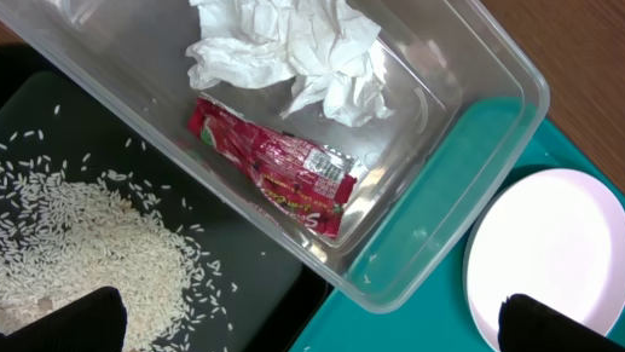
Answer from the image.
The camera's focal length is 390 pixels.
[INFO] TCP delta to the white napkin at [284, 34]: left: 2.0 centimetres / up: 3.9 centimetres / forward: 20.5 centimetres
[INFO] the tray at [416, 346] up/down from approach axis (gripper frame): down: 22.7 centimetres
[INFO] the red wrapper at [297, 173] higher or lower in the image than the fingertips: higher
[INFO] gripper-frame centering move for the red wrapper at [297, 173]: left: 1.3 centimetres / down: 6.4 centimetres
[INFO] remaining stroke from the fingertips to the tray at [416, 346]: 17.8 centimetres
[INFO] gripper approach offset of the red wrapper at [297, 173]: 20.2 centimetres
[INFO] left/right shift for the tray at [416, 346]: right: 9.3 centimetres
